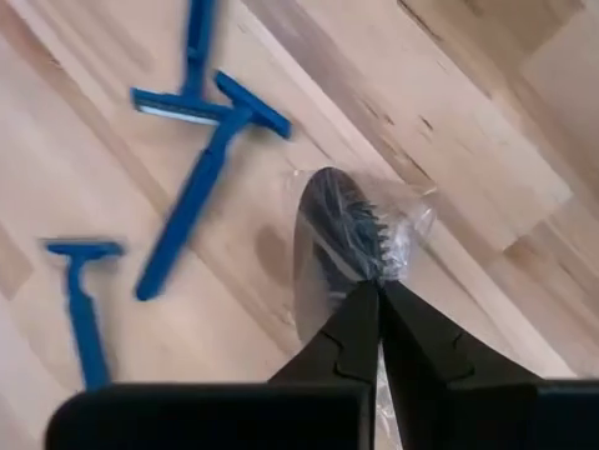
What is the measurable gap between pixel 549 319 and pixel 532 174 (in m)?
0.058

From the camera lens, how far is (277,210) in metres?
0.184

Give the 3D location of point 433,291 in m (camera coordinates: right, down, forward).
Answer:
(0.056, 0.028, 0.164)

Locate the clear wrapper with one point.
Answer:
(382, 265)

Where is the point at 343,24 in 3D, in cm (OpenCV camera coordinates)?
(1.8, -8.2, 16.3)

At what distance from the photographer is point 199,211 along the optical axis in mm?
194

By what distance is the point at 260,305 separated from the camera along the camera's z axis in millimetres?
194

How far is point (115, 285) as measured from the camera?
0.222 m

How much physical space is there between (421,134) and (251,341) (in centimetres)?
12.3

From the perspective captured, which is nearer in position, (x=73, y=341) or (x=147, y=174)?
(x=147, y=174)

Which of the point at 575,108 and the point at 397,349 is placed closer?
the point at 397,349

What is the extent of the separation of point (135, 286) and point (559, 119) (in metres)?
0.209

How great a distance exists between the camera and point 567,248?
144 mm

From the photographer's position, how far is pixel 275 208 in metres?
0.184

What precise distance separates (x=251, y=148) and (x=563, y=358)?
0.158 meters

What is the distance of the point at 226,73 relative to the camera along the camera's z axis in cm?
18.4

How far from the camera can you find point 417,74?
0.155 meters

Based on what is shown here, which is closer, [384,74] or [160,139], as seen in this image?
[384,74]
